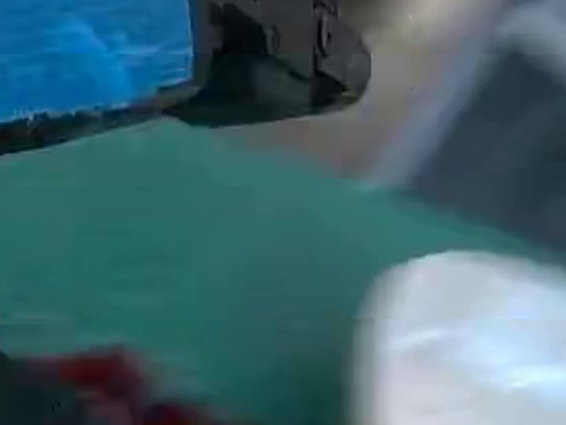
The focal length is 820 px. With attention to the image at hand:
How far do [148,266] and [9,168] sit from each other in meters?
0.077

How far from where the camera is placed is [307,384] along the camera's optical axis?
356 millimetres

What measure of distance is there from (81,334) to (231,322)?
0.076m

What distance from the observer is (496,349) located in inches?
15.50

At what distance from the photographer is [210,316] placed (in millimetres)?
357

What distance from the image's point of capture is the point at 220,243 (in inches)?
15.80

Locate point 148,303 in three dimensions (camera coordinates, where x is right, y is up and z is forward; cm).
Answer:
(-5.8, -3.9, 34.2)

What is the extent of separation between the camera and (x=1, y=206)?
1.106 ft

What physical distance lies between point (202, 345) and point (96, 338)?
0.049 metres

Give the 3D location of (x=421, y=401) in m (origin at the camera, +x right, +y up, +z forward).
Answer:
(0.060, -0.083, 0.357)

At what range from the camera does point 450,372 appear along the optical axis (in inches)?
14.84

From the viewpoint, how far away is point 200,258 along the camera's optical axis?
38.4cm

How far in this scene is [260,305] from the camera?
15.03 inches

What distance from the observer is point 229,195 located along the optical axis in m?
0.437

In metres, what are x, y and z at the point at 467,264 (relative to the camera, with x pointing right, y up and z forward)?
(0.083, -0.024, 0.378)
